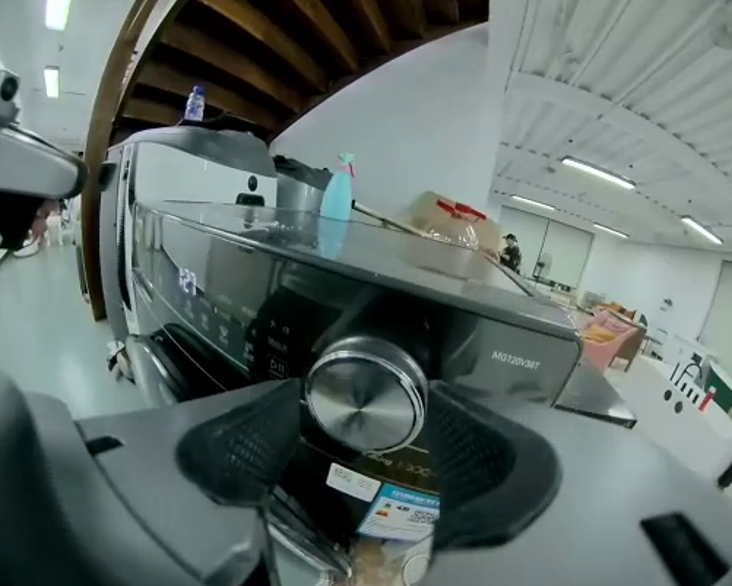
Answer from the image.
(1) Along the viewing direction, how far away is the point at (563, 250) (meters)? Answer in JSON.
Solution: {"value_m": 5.178}
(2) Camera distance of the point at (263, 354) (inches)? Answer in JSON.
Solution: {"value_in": 5.6}
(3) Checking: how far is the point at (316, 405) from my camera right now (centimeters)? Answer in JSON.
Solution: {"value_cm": 11.6}
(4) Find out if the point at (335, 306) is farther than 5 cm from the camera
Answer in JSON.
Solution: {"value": true}
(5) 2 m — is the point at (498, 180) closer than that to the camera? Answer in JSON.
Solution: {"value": false}
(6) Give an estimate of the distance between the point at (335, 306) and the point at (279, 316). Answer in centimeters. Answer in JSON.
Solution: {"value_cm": 4.0}
